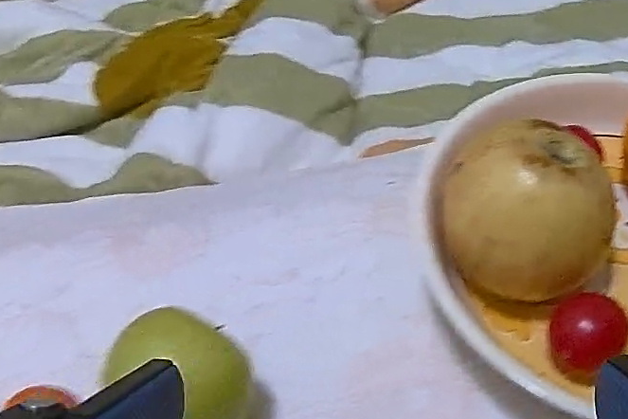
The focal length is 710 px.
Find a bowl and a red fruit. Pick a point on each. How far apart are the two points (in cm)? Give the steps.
Bowl: at (607, 104), depth ≈ 35.0 cm
Red fruit: at (586, 326), depth ≈ 25.2 cm
Offset in the image plane ≈ 10.4 cm
Depth offset = 35.0 − 25.2 = 9.8 cm
Total distance = √(offset in the image plane² + depth offset²) = √(10.4² + 9.8²) = 14.3 cm
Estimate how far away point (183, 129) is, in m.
0.589
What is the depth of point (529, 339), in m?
0.276
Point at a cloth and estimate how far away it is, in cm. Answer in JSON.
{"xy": [113, 31], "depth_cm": 74.7}
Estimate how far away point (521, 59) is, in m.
0.739
